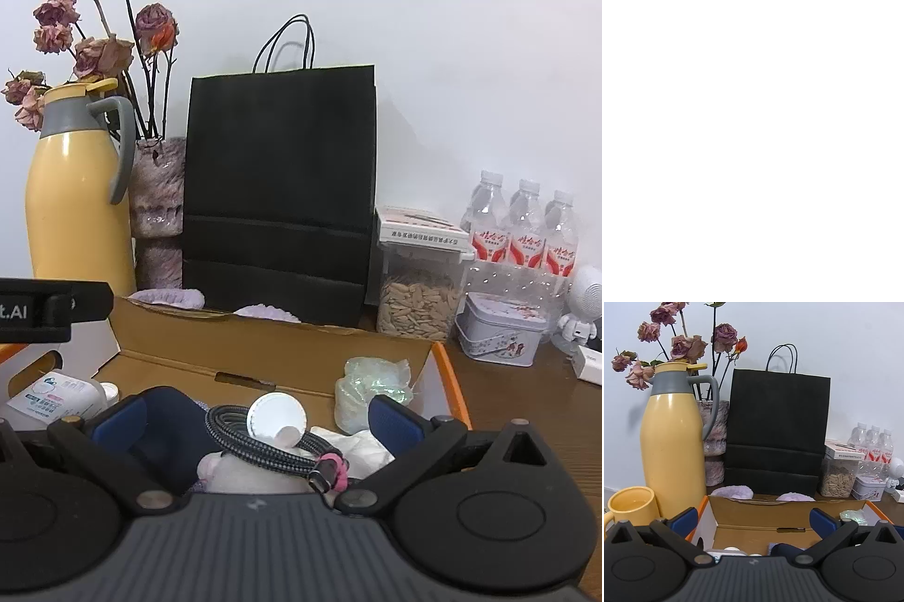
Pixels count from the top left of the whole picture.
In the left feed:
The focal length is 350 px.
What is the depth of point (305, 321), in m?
0.45
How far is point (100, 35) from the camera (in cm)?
48.2
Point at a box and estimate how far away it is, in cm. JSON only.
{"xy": [260, 346], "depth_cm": 30.7}
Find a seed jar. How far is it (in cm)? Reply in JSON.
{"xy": [419, 299], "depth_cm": 38.2}
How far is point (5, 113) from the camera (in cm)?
66.5
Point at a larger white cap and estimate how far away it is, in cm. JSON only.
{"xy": [275, 417], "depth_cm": 20.5}
